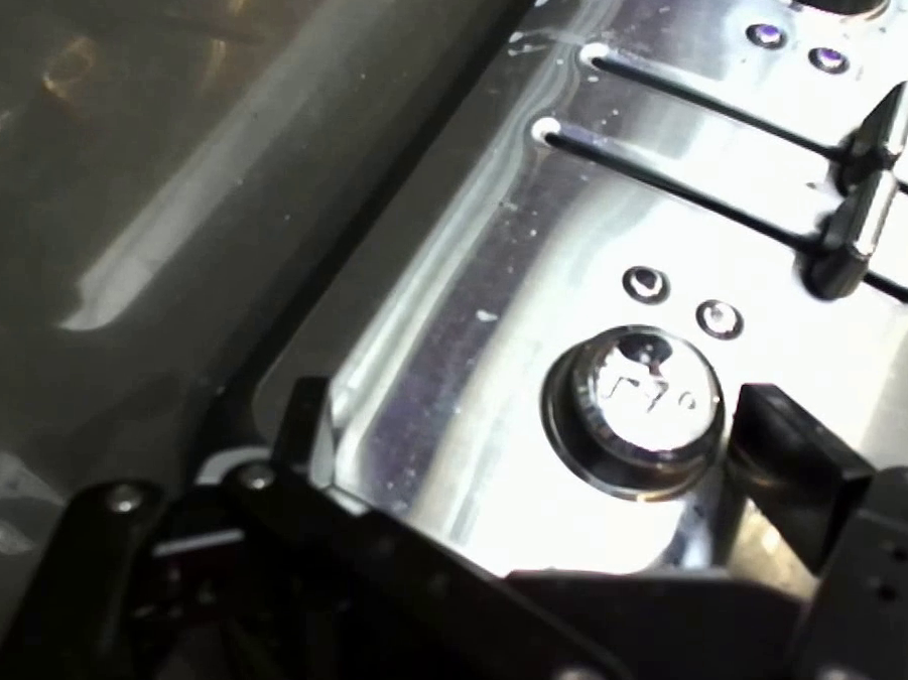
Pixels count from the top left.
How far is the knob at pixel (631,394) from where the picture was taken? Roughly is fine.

Roughly 7in.

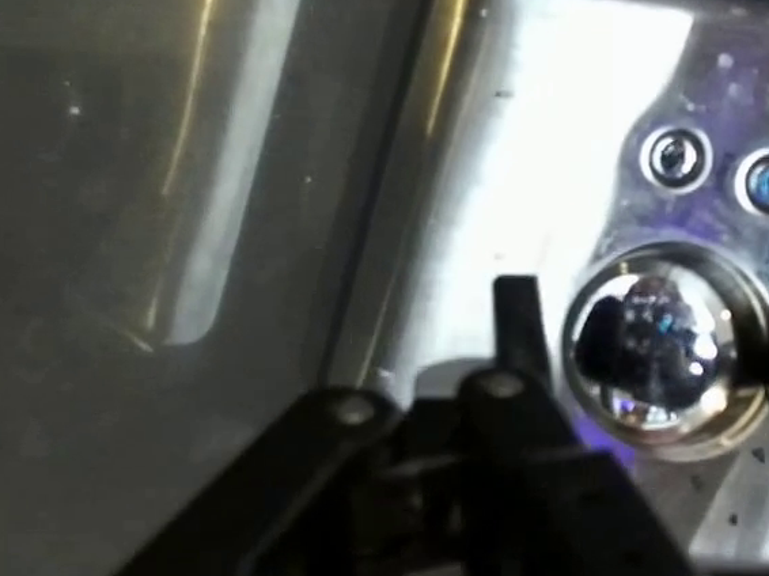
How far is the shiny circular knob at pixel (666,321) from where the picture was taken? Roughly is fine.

Roughly 7in.

